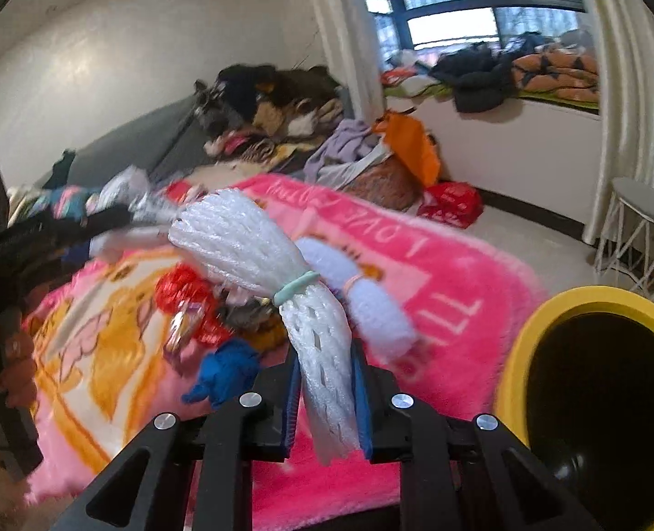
Check whether the orange bag @ (412, 145) lies at a greater depth than the blanket @ (443, 269).
A: No
B: Yes
-> B: Yes
Which is the more distant of the spot at pixel (256, 168) and the spot at pixel (480, 110)?
A: the spot at pixel (256, 168)
B: the spot at pixel (480, 110)
-> A: the spot at pixel (256, 168)
distance from camera to the spot at pixel (153, 107)?
A: 1.68 meters
B: 0.78 meters
C: 0.36 meters
-> A: 1.68 meters
What's the 3D distance the orange bag @ (412, 145) to the blanket @ (443, 269)?
A: 0.80 meters
B: 1.29 meters
C: 0.50 meters
-> B: 1.29 meters
Which of the two, the spot at pixel (271, 54) or the spot at pixel (352, 428), is further from the camera?
A: the spot at pixel (352, 428)
B: the spot at pixel (271, 54)
-> B: the spot at pixel (271, 54)
What's the camera's distance to the spot at pixel (453, 502) (m)?
-> 0.04 meters
